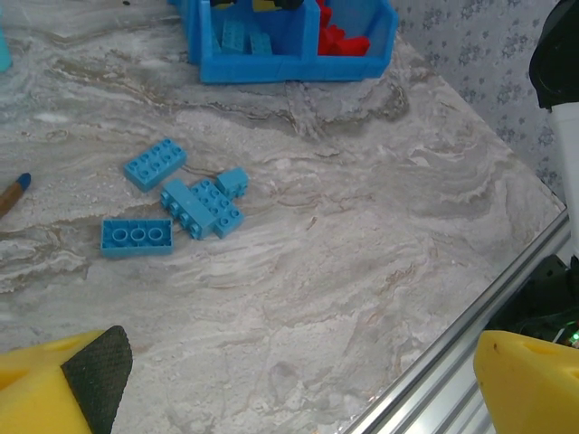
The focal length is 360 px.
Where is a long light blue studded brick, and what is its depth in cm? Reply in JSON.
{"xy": [146, 171], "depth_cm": 37.9}
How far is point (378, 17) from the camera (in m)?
0.56
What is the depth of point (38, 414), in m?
0.07
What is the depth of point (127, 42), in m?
0.49
